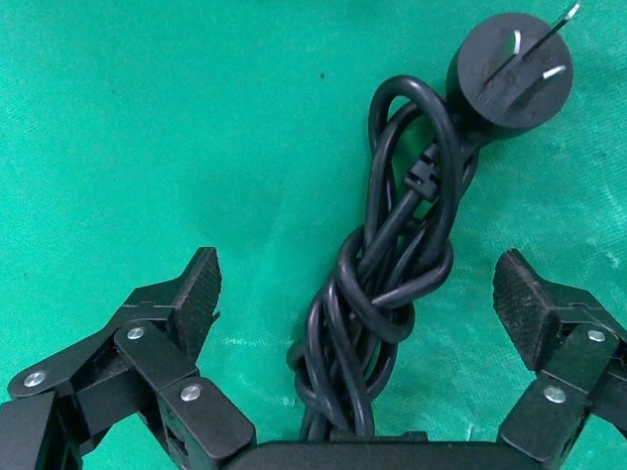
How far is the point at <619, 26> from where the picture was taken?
0.143 m

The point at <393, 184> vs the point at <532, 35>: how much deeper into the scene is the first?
0.029 m

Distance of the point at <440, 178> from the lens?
0.141 m

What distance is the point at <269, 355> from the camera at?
0.183 m

